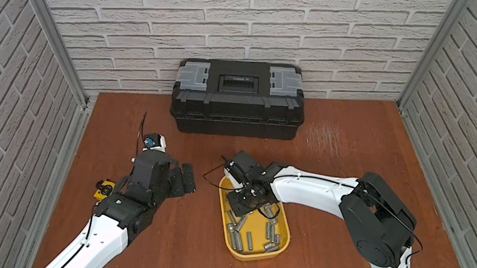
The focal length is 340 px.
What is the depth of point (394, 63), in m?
1.150
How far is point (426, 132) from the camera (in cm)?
114.5
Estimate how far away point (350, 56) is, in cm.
112.7
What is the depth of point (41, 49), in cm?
100.9
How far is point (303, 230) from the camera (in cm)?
92.5
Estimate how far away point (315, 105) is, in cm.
123.1
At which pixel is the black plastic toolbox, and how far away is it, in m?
(216, 98), 1.005 m
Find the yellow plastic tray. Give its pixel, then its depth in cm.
(250, 235), 90.5 cm
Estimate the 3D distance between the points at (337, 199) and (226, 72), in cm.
63.2
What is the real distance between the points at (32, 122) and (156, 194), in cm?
53.5
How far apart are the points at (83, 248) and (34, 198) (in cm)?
59.0
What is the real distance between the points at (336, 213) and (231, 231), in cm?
39.4
